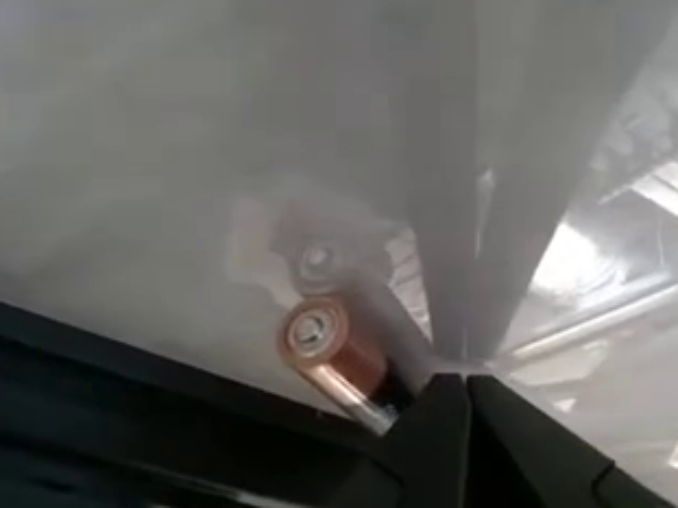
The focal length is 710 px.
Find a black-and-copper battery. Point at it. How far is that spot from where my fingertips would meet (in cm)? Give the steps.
Where the fingertips would meet: pixel (442, 407), depth ≈ 11.0 cm
Black-and-copper battery: pixel (330, 343), depth ≈ 9.8 cm
Ahead = object depth - fingertip depth = 9.8 - 11.0 = -1.2 cm
Right of the fingertips ≈ -1.7 cm
Down from the fingertips ≈ -1.1 cm
Total distance = sqrt(ahead^2 + right^2 + down^2) = sqrt((-1.2)^2 + (-1.7)^2 + (-1.1)^2) = 2.4 cm
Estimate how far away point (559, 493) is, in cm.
6.8
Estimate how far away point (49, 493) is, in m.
0.096
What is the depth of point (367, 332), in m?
0.106
